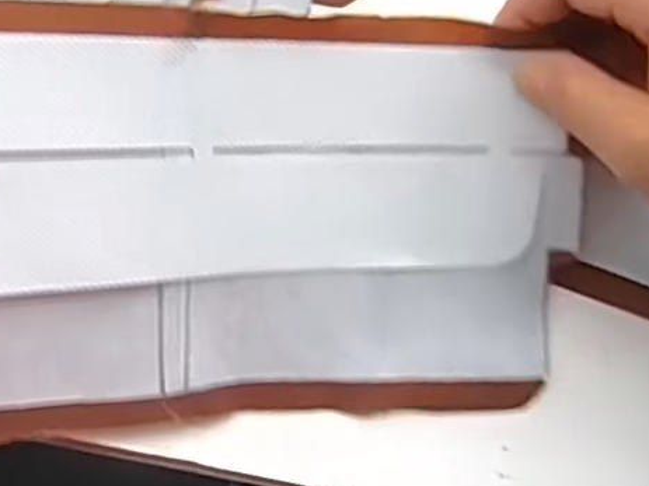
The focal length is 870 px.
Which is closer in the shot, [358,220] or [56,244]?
[56,244]

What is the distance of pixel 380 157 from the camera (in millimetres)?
272

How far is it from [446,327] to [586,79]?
0.297 ft

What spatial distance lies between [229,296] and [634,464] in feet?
0.473

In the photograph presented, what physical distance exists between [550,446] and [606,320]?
4.5cm

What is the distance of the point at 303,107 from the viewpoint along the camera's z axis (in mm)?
260

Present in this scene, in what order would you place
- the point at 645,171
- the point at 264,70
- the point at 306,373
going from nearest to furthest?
1. the point at 645,171
2. the point at 264,70
3. the point at 306,373

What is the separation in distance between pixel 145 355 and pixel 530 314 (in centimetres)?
12.3

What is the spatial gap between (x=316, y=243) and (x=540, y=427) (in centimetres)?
9.6

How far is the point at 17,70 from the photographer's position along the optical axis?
225mm

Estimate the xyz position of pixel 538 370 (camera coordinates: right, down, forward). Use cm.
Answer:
(6.9, 4.1, 28.8)

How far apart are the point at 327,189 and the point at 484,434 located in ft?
0.313

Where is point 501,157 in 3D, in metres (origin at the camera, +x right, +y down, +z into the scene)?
(0.056, -0.027, 0.276)

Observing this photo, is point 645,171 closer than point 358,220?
Yes

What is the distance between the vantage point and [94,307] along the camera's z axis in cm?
25.5

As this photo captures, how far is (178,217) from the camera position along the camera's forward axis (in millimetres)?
254

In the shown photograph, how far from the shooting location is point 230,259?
10.33 inches

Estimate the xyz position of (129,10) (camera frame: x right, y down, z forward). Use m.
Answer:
(-0.054, -0.064, 0.234)

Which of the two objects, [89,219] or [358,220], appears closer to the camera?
[89,219]

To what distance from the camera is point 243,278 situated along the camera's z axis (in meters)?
0.265

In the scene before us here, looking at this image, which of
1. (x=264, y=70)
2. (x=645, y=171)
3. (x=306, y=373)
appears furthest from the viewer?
(x=306, y=373)

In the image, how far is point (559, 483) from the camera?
0.290 meters

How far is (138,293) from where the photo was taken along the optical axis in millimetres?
258
